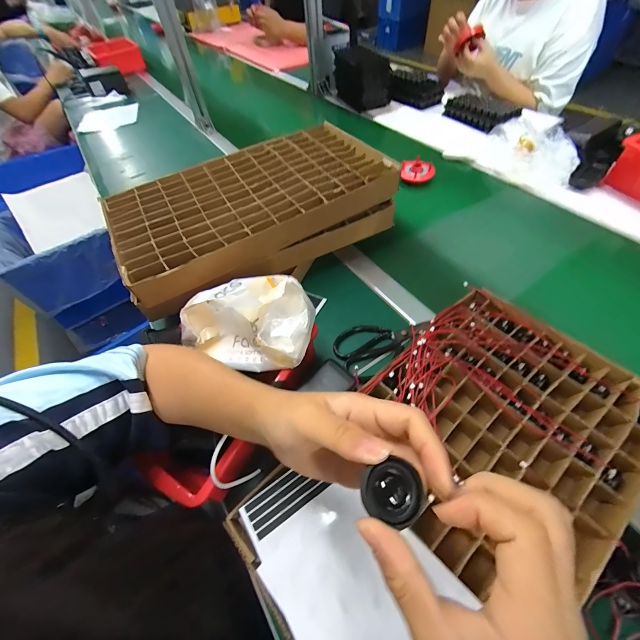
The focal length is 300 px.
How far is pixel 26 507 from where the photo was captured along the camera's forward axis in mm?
185

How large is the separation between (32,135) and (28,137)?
38mm

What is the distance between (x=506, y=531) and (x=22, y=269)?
1319 millimetres

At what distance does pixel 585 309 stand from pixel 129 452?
2.512ft

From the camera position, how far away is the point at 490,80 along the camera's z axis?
1021 millimetres

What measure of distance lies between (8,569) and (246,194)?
47.3 centimetres

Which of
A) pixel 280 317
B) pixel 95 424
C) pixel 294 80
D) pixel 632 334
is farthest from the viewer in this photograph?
pixel 294 80

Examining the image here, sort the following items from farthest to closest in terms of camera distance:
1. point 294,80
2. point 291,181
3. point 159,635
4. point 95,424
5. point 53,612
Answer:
point 294,80 > point 291,181 > point 95,424 > point 159,635 > point 53,612

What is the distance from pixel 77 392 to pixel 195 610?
0.597 ft

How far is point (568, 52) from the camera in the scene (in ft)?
3.12

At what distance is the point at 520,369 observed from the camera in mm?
383

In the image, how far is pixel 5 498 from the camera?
182 millimetres

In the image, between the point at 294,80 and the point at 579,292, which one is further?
the point at 294,80

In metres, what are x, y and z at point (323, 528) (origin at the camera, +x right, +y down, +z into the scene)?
(0.004, 0.201, 0.294)

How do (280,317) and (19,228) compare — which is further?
(19,228)

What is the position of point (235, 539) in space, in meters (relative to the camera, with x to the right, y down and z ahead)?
(-0.082, 0.213, 0.296)

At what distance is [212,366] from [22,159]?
1.88 metres

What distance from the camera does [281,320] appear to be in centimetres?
35.4

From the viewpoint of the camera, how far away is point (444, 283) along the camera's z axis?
640mm

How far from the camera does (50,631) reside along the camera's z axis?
0.15m

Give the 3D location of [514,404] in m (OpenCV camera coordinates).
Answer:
(0.227, 0.099, 0.356)

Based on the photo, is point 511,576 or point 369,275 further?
point 369,275

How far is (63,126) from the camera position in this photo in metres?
1.31
